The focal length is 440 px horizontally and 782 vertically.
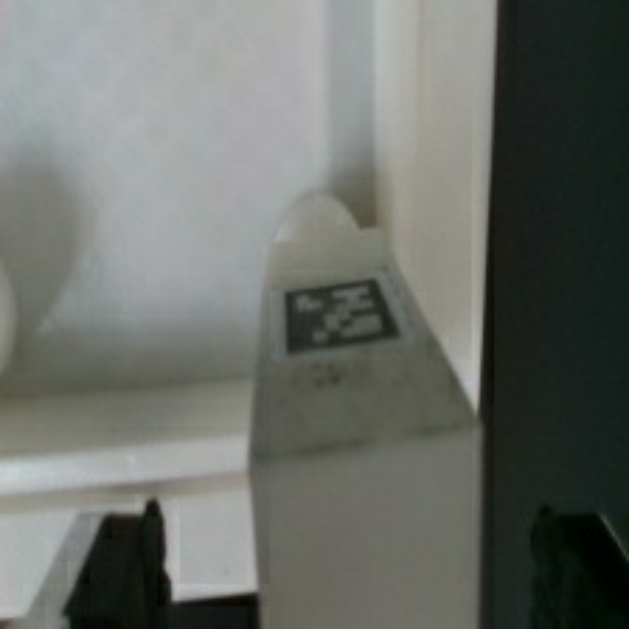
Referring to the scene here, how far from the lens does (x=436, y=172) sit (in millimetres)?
121

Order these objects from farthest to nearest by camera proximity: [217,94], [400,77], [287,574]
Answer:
[217,94]
[400,77]
[287,574]

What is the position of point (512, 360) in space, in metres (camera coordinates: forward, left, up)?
(0.163, -0.071, -0.011)

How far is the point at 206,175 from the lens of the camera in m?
0.14

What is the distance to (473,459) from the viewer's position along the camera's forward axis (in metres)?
0.06

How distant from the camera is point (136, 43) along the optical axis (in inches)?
5.20

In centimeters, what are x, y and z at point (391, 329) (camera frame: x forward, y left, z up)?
(8.5, -1.4, -0.2)

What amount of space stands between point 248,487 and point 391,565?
7.7 centimetres

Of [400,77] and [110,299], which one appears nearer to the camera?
[400,77]

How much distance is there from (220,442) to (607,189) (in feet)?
0.46

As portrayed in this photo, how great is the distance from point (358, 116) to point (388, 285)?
0.05 m

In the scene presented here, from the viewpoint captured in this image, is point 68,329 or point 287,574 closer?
point 287,574

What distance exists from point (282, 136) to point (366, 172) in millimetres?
28

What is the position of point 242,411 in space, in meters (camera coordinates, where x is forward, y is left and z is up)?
(0.142, 0.024, -0.018)

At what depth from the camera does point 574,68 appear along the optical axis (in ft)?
0.48

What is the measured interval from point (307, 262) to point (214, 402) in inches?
1.90

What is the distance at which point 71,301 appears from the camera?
5.63 inches

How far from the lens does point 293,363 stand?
7.9cm

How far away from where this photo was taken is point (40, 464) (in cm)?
12.7

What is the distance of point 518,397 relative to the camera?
0.17 metres

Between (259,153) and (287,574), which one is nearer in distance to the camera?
(287,574)

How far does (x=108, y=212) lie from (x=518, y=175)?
134 mm

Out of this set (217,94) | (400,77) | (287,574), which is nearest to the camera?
(287,574)
